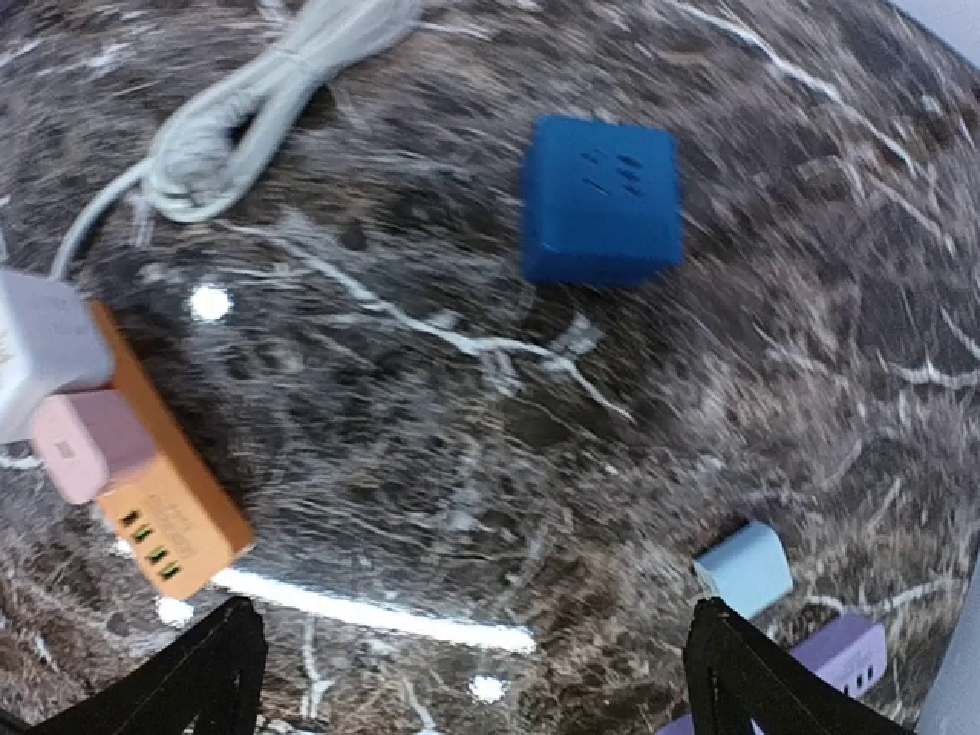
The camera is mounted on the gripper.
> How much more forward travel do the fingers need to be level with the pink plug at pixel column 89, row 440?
Approximately 7.2 centimetres.
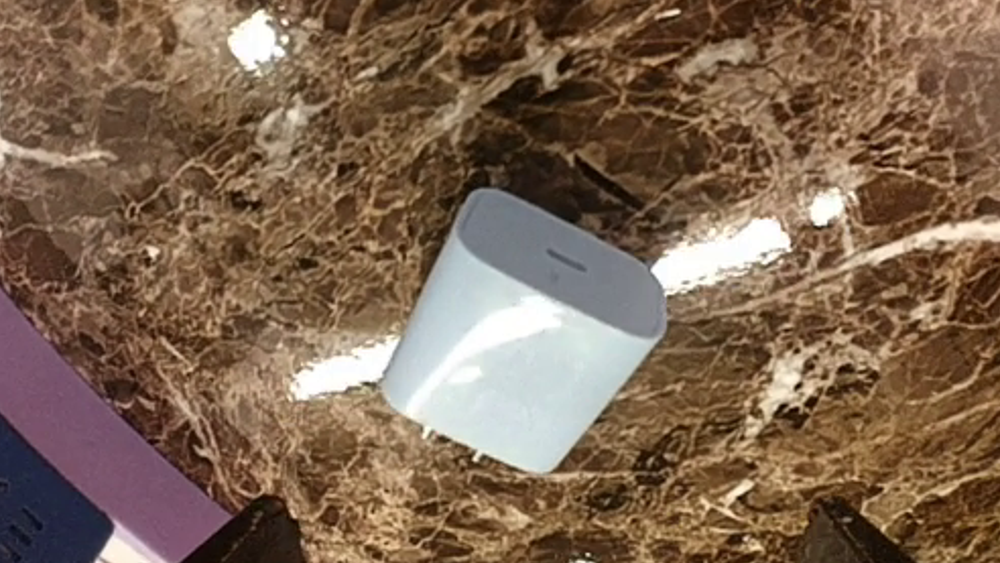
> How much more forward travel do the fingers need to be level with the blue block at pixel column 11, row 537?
Approximately 1.7 centimetres.
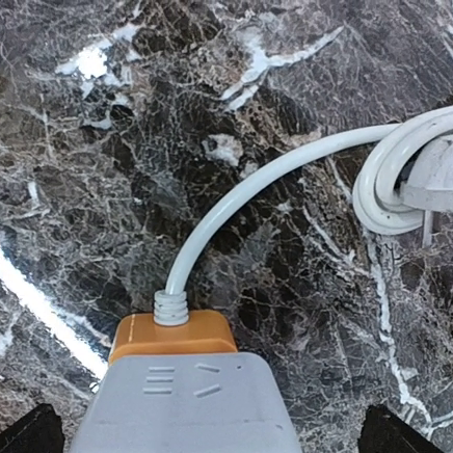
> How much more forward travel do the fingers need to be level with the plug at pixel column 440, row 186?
Approximately 5.1 centimetres.
